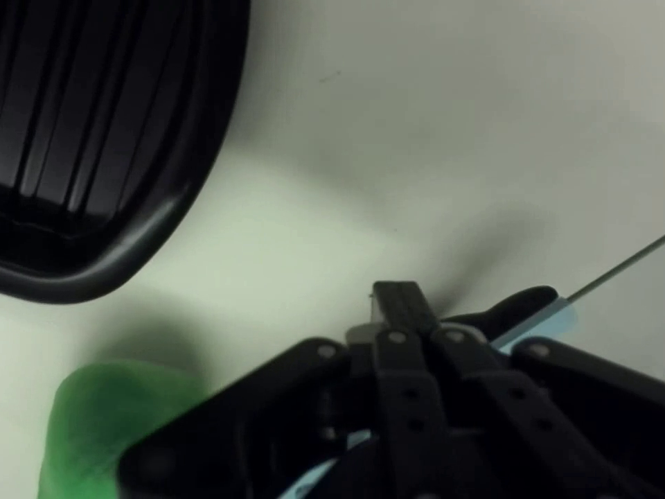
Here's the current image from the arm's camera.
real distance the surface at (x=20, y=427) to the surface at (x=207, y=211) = 13.5 cm
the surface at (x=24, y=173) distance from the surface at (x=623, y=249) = 25.1 cm
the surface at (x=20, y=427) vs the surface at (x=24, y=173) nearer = the surface at (x=24, y=173)
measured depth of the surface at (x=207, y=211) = 20.0 cm
